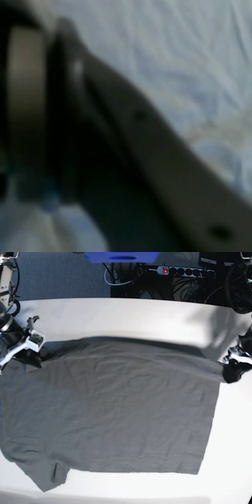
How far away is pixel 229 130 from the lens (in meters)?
0.332

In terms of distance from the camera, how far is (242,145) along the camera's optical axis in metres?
0.339

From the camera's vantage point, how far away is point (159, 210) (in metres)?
0.066

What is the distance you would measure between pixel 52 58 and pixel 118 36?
141mm

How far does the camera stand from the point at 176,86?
281mm

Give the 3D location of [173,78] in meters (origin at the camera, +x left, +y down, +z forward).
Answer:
(-0.028, -0.030, 0.279)

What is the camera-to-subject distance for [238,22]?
1.150ft

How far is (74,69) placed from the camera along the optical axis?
95 millimetres

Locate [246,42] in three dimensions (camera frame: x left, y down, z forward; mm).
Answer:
(-91, -67, 362)

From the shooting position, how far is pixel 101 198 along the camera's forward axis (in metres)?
0.090

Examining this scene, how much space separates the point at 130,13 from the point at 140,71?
3.3 centimetres

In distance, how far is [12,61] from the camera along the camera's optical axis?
0.304ft

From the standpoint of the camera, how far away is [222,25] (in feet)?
1.086

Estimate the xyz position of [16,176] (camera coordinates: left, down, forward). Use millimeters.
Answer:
(25, 11, 98)
